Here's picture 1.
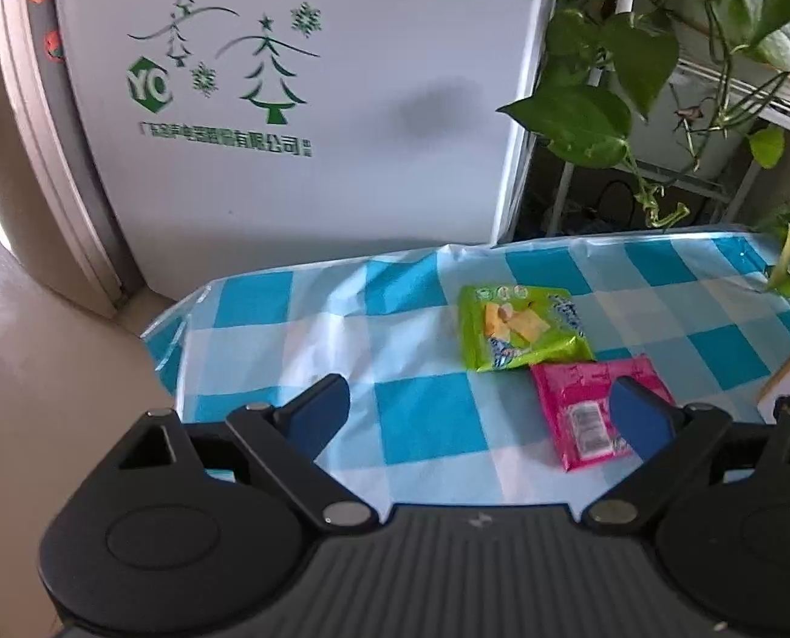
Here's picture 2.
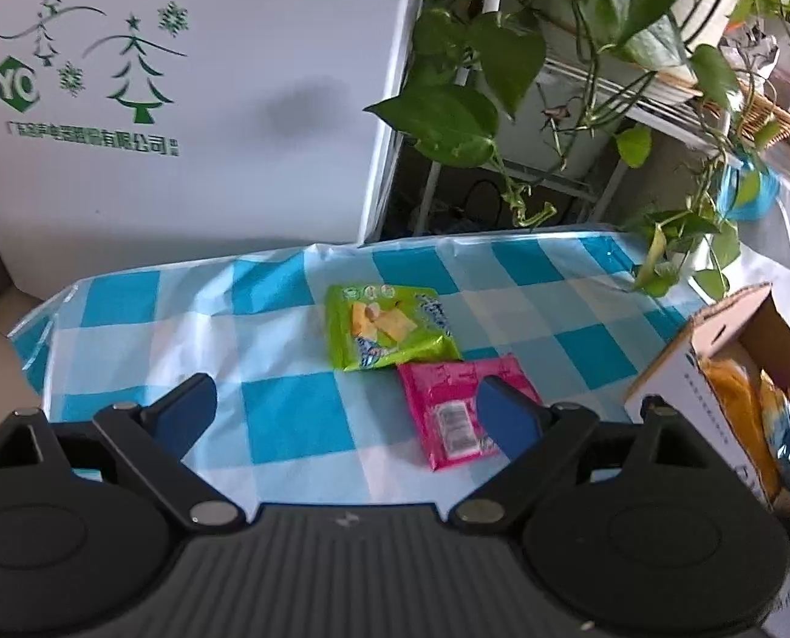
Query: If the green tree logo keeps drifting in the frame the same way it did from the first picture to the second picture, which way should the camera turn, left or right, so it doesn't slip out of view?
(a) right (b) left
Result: (b)
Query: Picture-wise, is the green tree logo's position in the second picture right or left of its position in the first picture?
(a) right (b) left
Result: (b)
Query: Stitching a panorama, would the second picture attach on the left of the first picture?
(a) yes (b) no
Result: (b)
